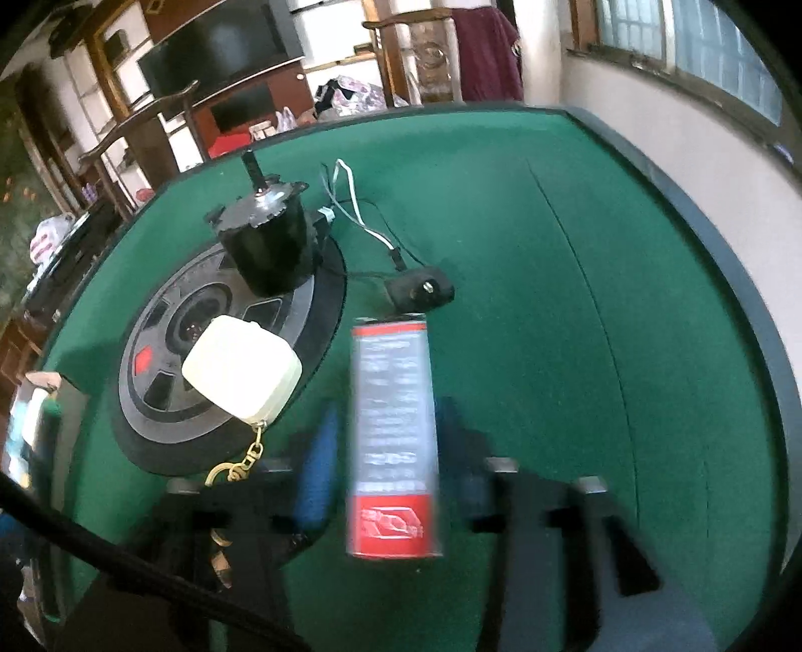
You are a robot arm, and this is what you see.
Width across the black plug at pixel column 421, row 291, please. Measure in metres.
0.032 metres
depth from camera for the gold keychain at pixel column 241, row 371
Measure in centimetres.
Depth: 13.5 centimetres.
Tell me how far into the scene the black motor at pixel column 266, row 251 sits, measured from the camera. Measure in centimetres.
I'd say 16.9 centimetres.
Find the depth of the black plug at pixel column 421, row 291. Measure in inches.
Somewhere near 6.0 inches.
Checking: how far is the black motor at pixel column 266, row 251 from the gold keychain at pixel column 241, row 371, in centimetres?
I get 7.4 centimetres.
